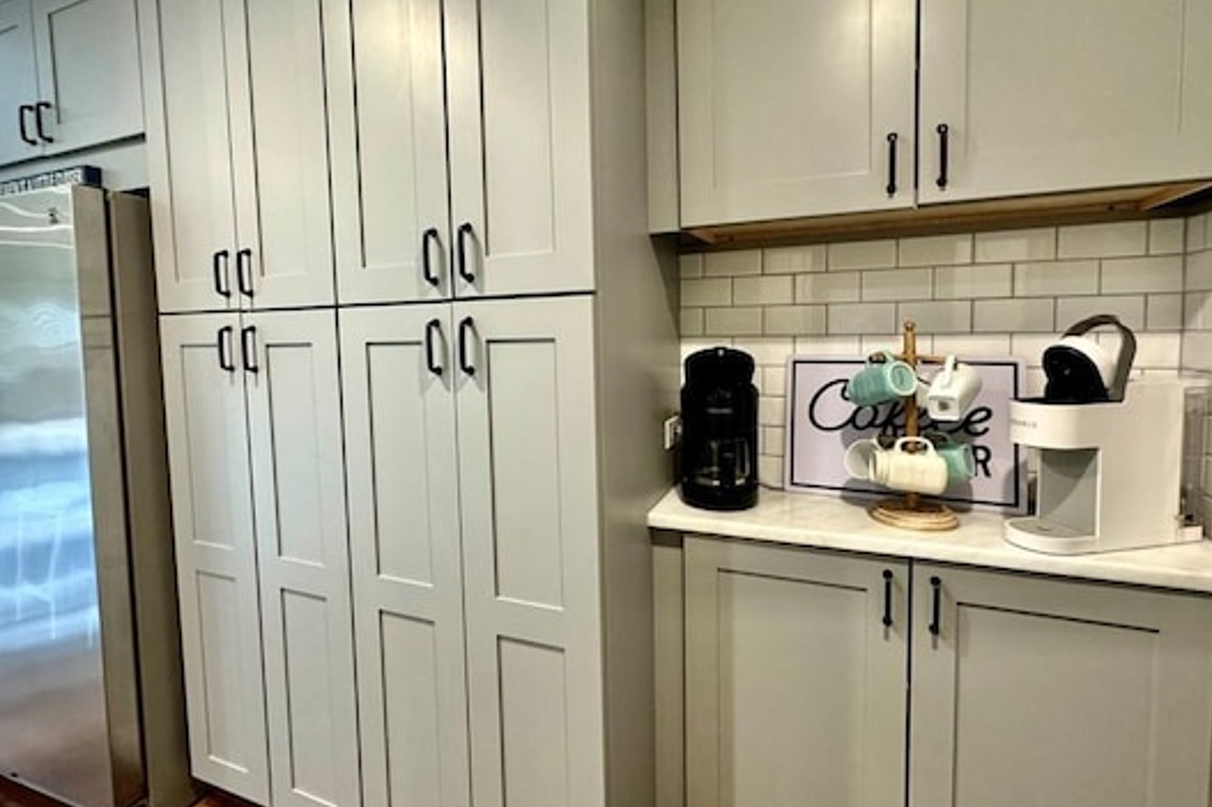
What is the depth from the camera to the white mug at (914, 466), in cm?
137.3
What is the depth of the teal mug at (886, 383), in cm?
138.7
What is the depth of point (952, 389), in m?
1.355
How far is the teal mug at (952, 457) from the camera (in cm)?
136.8
